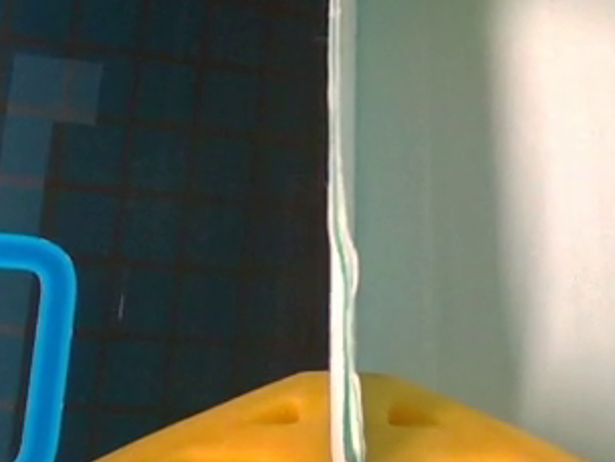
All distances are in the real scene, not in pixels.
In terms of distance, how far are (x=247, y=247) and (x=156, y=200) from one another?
55 mm

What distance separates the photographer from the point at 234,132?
0.44 m

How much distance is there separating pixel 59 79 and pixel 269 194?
128 mm

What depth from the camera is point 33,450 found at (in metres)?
0.42

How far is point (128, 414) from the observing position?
42.8 cm

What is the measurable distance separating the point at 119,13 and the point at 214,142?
8.7cm

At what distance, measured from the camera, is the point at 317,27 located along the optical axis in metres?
0.44

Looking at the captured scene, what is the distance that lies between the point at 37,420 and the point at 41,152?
0.14 metres

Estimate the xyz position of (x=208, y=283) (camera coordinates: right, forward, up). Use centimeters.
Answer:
(-5.3, 43.5, -2.7)

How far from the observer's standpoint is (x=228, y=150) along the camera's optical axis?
0.43 meters

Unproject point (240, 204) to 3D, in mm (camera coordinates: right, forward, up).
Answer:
(-36, 437, 15)

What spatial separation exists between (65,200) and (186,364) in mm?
108

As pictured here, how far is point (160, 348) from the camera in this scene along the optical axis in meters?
0.43

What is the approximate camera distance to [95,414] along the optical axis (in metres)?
0.42

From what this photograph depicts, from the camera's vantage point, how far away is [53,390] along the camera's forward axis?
1.379 feet

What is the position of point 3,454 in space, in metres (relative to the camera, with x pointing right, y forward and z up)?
(-0.153, 0.416, -0.111)

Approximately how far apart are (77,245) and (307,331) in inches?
5.22

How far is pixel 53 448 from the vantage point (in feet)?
1.38
